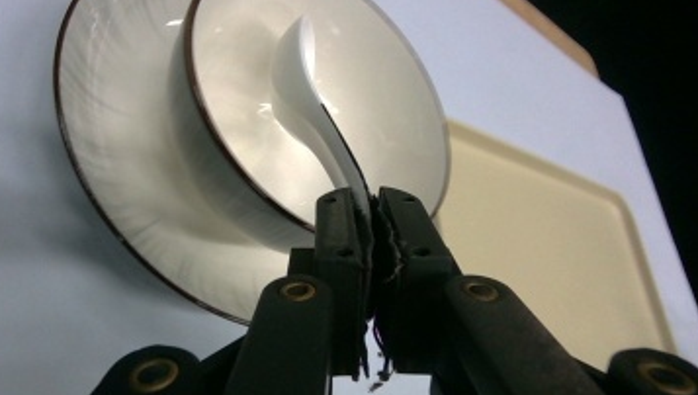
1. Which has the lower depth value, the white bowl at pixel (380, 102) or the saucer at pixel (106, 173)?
the saucer
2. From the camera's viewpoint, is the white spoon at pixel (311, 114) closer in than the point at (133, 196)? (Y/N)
Y
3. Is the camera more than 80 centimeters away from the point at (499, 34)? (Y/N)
N
